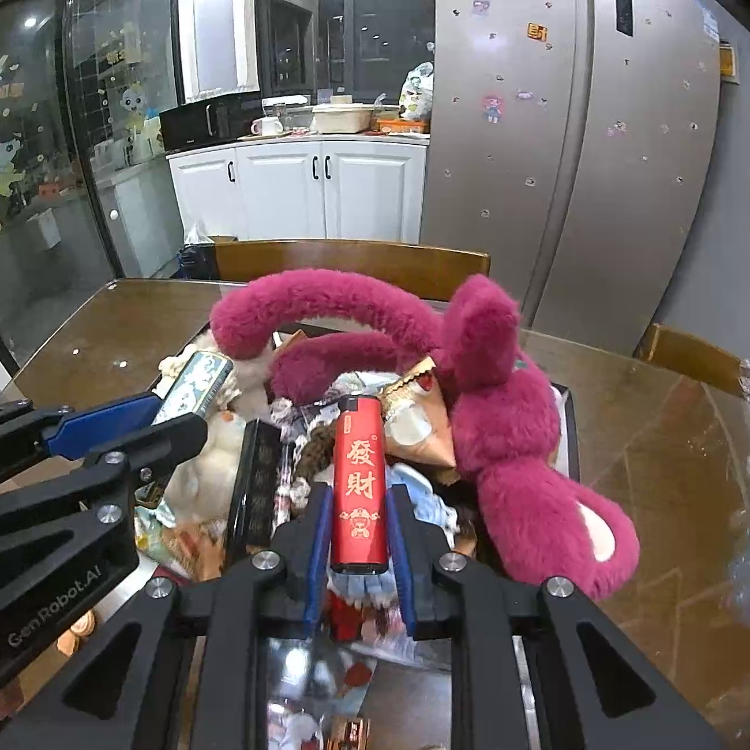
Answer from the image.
The estimated width of the red lighter is 18 mm.
The red lighter at (x=359, y=524) and the pink plush toy at (x=548, y=524) sit about 76 mm from each other.
The pink plush toy sits 120 mm from the camera.
The red lighter lies at roughly 115 mm from the camera.
